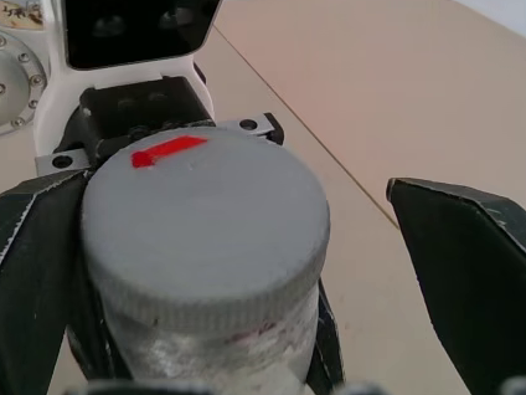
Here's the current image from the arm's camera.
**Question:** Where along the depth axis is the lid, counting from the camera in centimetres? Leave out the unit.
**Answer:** 8.7

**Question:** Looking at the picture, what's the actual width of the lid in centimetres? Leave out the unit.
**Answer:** 4.5

